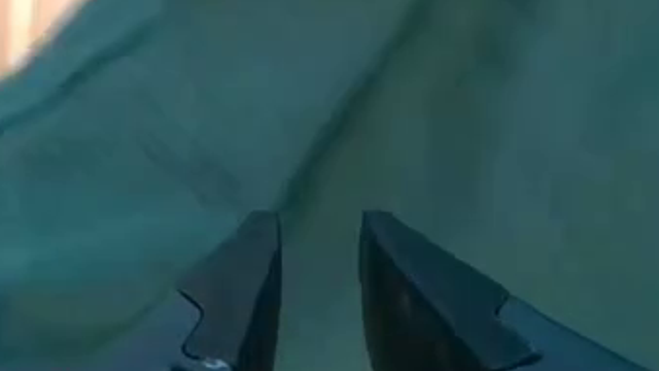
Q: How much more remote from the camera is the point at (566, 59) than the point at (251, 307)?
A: About 16.5 cm further away.
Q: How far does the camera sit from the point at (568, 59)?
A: About 23.5 cm from the camera.
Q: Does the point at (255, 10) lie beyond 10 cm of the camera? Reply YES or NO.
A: YES
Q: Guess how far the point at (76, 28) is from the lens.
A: The camera is 25.1 cm from the point at (76, 28).
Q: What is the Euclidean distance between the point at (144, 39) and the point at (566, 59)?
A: About 16.1 cm apart.
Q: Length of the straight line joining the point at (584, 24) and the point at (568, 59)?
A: That's roughly 1.4 cm.
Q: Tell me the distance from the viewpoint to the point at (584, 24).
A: Looks like 23.5 cm.
